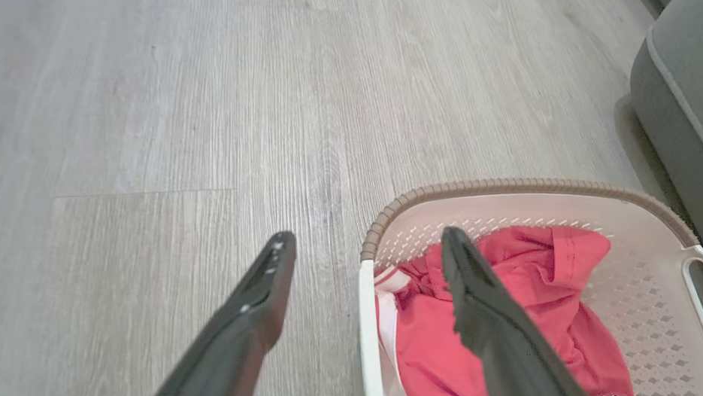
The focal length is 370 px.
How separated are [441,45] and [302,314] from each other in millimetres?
459

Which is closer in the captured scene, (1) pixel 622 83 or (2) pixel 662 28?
(2) pixel 662 28

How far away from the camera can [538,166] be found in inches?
19.39

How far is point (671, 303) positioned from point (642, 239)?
62 mm

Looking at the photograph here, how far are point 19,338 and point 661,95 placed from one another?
2.528 feet

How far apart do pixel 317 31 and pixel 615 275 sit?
0.502 m

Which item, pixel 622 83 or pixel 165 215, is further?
pixel 622 83

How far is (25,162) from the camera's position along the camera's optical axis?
41.1cm

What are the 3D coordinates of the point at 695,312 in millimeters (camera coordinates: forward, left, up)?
(285, -294, -99)

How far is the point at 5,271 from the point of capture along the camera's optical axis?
0.362 m

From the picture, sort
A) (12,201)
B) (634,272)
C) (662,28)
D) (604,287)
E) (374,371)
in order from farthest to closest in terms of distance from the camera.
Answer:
(662,28) → (12,201) → (604,287) → (634,272) → (374,371)

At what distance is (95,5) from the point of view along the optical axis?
1.706ft

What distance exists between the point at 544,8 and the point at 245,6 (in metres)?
0.544

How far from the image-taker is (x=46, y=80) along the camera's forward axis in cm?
45.9

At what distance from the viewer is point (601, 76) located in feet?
1.948

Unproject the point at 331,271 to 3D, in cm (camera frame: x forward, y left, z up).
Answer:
(39.7, 2.2, -7.8)

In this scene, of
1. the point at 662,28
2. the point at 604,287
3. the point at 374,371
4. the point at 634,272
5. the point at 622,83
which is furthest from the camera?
the point at 622,83

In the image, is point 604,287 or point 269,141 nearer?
point 604,287

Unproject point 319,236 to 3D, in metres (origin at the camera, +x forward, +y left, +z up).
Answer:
(0.413, 0.036, -0.043)

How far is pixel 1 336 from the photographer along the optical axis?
339 mm

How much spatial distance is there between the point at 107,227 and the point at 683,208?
0.737m

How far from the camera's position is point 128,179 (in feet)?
1.366

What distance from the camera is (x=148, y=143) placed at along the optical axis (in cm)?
43.8
